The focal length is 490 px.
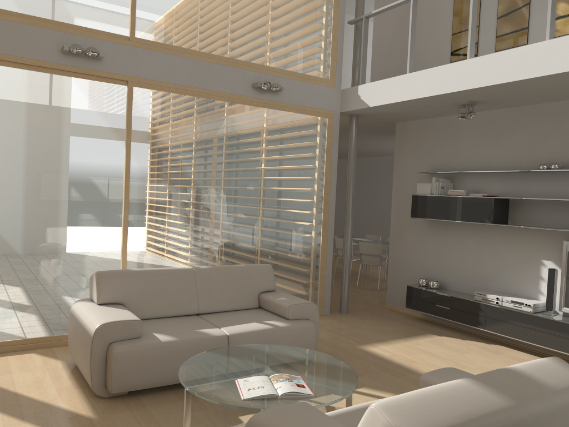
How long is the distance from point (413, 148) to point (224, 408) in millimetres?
4630

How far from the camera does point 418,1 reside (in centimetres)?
686

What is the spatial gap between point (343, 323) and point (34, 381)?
3.54 metres

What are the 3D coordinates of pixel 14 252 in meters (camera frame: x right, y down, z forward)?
(-2.49, 0.36, 4.55)

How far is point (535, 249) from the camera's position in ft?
17.7

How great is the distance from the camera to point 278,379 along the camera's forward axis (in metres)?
3.11

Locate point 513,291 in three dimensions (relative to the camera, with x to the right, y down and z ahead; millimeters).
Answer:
(2603, 882, 5609)

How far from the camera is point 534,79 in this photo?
4392mm

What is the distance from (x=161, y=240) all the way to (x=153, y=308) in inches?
44.4

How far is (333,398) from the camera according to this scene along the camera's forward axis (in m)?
2.94

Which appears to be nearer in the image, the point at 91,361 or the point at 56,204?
the point at 91,361

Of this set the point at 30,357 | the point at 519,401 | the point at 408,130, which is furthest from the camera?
the point at 408,130

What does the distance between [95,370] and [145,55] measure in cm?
314

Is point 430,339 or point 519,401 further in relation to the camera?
point 430,339

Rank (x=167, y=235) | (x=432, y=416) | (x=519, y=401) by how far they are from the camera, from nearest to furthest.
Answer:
(x=432, y=416), (x=519, y=401), (x=167, y=235)

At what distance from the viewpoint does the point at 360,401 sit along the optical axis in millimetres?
3814

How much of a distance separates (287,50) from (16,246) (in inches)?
146

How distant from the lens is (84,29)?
188 inches

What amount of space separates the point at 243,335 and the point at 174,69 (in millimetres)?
2921

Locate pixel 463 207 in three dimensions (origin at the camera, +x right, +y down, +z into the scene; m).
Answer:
(2.12, -0.08, 5.83)

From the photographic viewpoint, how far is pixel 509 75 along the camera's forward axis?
452cm

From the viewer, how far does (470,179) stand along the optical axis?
240 inches
